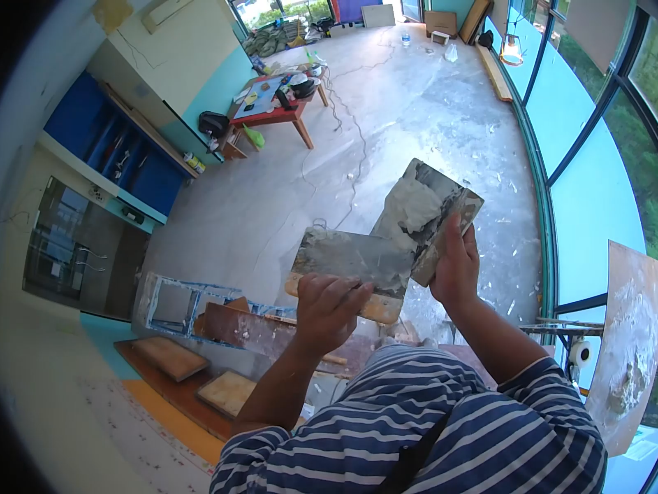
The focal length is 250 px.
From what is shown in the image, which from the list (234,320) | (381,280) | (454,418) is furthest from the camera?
(234,320)

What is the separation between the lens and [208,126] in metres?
2.582

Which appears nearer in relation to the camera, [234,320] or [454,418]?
[454,418]

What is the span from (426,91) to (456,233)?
3368 millimetres

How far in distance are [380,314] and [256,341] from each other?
4.567ft

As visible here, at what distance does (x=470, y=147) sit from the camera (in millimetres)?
2357

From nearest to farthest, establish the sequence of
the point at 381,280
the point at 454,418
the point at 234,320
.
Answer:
the point at 454,418
the point at 381,280
the point at 234,320

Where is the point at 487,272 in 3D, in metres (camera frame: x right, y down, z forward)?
(1.422, 0.227, 1.946)

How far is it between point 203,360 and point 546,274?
3.747 m

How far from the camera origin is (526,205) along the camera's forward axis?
195.6 centimetres

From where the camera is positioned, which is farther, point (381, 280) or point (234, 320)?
point (234, 320)

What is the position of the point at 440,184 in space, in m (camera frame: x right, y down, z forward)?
(0.149, -0.085, 0.308)

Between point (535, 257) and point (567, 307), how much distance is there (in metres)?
0.601

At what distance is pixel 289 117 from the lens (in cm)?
236.5

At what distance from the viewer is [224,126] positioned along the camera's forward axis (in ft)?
8.830

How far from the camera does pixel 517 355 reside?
277 millimetres

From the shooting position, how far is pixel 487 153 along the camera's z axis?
2269 millimetres

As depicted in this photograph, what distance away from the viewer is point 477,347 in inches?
12.33

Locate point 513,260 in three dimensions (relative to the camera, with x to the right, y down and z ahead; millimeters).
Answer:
(1690, 122, 1866)

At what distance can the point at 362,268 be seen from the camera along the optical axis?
0.364m

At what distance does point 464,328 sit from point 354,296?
0.170 metres

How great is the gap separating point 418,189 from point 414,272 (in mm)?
117
